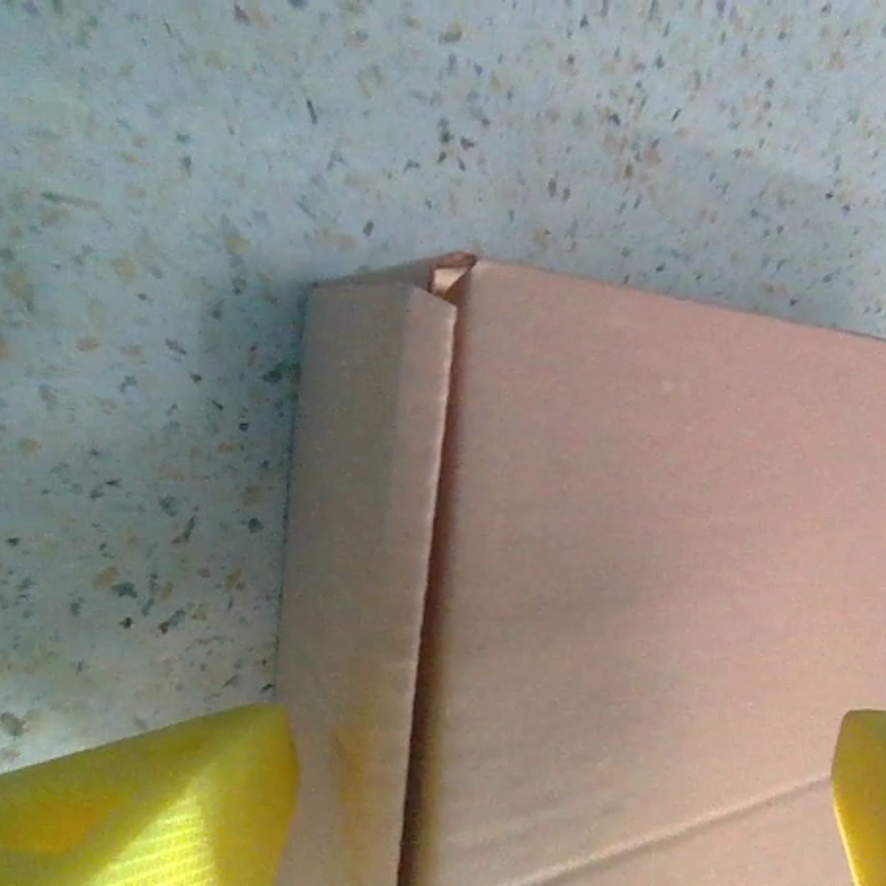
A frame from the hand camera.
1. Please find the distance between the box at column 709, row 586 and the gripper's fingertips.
36 mm
